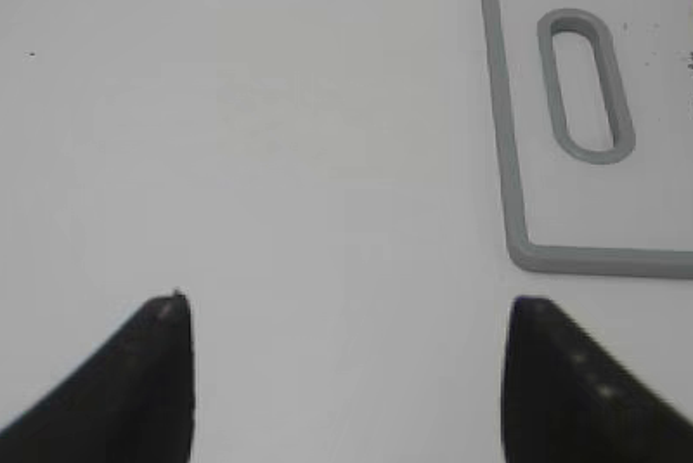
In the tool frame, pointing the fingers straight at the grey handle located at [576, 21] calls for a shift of 13.4cm to the right and 3.6cm down.
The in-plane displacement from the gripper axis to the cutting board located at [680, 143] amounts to 17.0cm to the right and 8.0cm down.
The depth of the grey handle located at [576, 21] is 48.4cm.
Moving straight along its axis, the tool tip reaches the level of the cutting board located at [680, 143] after 29.9cm.
